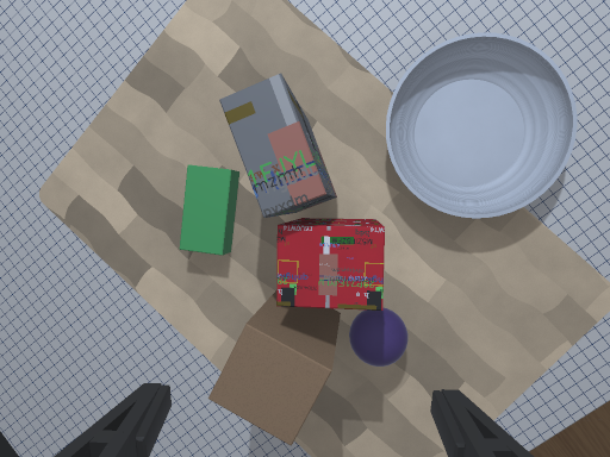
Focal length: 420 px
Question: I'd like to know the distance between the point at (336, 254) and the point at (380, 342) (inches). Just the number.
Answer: 4

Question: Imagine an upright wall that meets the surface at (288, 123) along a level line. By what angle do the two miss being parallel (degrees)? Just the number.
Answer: 90

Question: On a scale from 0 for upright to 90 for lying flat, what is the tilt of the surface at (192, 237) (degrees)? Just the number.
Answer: 90

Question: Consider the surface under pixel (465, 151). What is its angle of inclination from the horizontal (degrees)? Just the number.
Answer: 0

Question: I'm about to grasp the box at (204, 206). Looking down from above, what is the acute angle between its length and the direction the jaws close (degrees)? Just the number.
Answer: 84

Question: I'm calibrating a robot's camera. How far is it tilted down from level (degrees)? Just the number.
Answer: 82

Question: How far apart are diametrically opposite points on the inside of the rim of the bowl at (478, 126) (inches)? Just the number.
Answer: 5

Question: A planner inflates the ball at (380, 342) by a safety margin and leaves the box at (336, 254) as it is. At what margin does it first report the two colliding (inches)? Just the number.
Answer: 1

